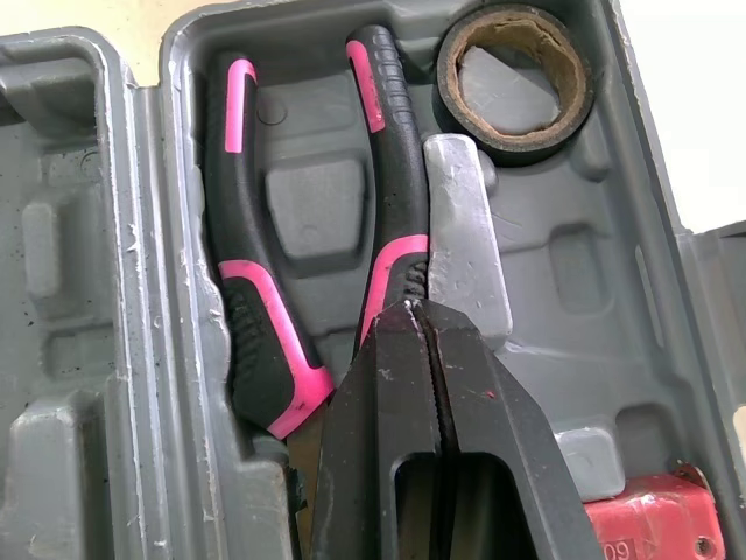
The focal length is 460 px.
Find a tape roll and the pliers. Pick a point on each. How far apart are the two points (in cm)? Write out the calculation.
Tape roll: at (516, 72), depth ≈ 12.5 cm
Pliers: at (251, 291), depth ≈ 10.9 cm
Gap across the image ≈ 9.1 cm
Depth gap = 12.5 − 10.9 = 1.6 cm
Total distance = √(gap across the image² + depth gap²) = √(9.1² + 1.6²) = 9.2 cm
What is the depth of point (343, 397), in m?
0.067
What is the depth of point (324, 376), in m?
0.107
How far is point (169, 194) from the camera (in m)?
0.114
